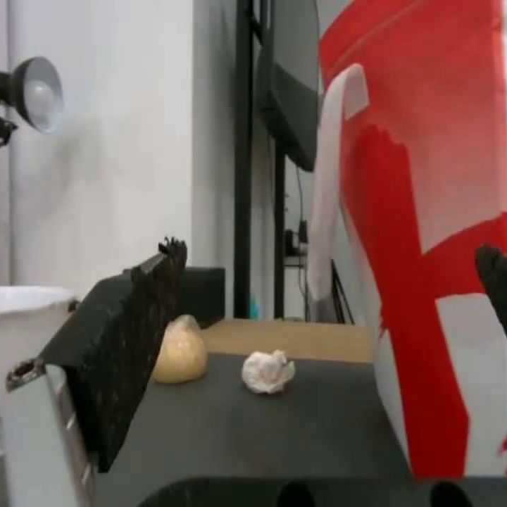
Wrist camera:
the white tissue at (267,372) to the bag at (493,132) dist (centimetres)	33.5
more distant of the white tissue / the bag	white tissue
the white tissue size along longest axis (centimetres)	6.9
